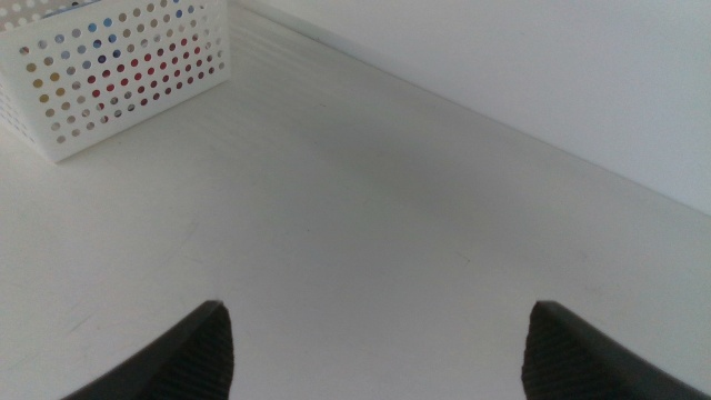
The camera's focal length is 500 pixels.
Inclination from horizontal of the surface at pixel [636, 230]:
0 degrees
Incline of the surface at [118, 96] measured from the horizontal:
85 degrees
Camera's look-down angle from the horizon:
45 degrees
